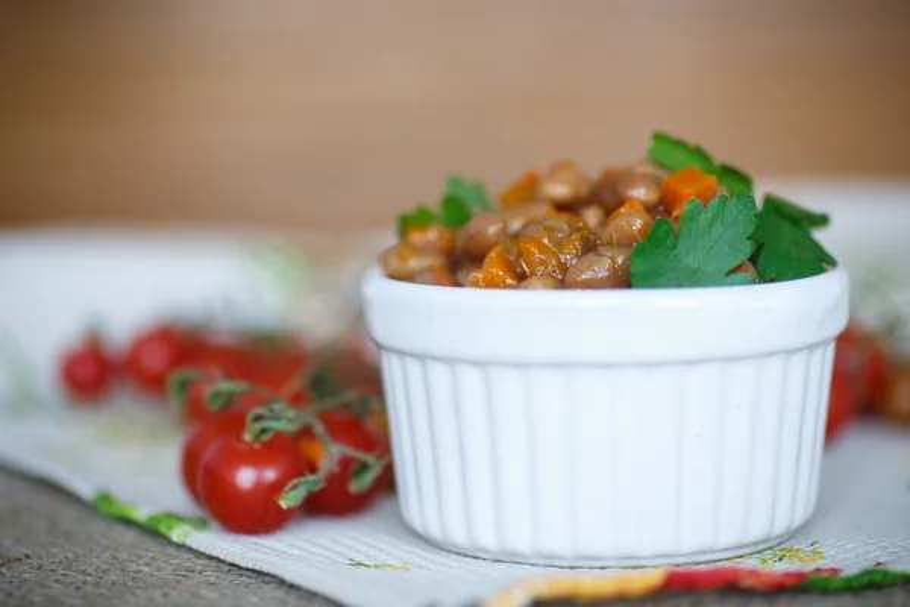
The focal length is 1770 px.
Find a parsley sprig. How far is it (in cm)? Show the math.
Position in the image: (727, 231)
Edge pixels: (658, 220), (833, 257)
Span in the image = √((833 - 658)² + (257 - 220)²) = 179 px
True span ≈ 3.3 cm
Depth = focal length × true span / span in the image = 1770 × 3.3 / 179 = 32.6 cm
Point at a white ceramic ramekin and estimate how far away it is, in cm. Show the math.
Position in the image: (608, 416)
Edge pixels: (390, 416), (822, 416)
Span in the image = 822 - 390 = 432 px
True span ≈ 8.2 cm
Depth = focal length × true span / span in the image = 1770 × 8.2 / 432 = 33.6 cm
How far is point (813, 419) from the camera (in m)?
0.35
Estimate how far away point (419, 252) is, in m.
0.36
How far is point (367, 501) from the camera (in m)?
0.39
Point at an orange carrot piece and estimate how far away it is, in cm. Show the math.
Position in the image: (687, 188)
Edge pixels: (660, 194), (716, 179)
Span in the image = √((716 - 660)² + (194 - 179)²) = 58 px
True span ≈ 1.2 cm
Depth = focal length × true span / span in the image = 1770 × 1.2 / 58 = 36.6 cm
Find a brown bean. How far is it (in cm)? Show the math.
Position in the image: (601, 269)
Edge pixels: (563, 281), (628, 261)
Span in the image = √((628 - 563)² + (281 - 261)²) = 68 px
True span ≈ 1.3 cm
Depth = focal length × true span / span in the image = 1770 × 1.3 / 68 = 33.8 cm
